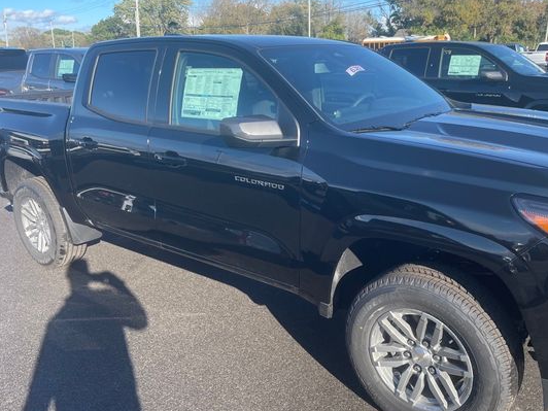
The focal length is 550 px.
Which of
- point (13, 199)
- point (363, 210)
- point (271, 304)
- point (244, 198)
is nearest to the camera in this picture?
point (363, 210)

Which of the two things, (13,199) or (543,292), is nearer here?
(543,292)

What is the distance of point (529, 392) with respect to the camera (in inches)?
115

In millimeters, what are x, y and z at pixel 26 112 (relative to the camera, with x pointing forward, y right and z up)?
(4676, -2082, 780)

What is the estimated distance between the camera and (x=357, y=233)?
262 centimetres

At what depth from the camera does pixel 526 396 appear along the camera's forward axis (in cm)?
289

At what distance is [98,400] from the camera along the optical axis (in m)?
2.98

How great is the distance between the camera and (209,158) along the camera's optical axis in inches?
127

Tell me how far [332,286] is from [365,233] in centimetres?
42

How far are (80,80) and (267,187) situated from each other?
7.01ft

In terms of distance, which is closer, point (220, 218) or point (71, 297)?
point (220, 218)

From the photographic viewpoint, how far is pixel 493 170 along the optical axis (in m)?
2.30

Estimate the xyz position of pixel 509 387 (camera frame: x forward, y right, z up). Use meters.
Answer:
(2.35, 1.03, -0.80)

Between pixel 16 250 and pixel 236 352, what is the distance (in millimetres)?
3000

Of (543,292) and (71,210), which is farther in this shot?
(71,210)

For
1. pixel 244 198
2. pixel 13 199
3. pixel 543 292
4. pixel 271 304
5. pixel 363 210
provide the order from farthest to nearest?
pixel 13 199
pixel 271 304
pixel 244 198
pixel 363 210
pixel 543 292

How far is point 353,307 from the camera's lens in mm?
2760

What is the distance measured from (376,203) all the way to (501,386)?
969mm

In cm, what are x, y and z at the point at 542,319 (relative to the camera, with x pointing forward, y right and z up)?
(221, 111, -47)

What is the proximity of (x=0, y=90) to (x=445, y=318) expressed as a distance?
12.5 m

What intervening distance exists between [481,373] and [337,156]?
47.5 inches

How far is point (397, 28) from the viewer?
2271 inches

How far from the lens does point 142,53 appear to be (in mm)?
3820
